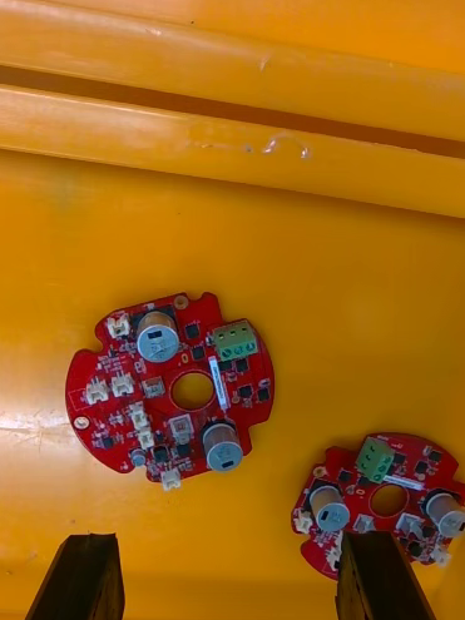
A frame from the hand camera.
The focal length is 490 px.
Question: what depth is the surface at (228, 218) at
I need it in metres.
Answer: 0.197

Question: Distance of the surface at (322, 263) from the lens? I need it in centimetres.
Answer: 20.6

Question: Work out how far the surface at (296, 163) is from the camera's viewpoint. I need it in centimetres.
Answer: 12.8

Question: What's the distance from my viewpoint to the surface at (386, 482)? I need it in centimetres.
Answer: 24.7

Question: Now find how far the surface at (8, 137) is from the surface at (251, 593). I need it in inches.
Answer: 10.7

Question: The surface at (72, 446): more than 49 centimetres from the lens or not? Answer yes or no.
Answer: no

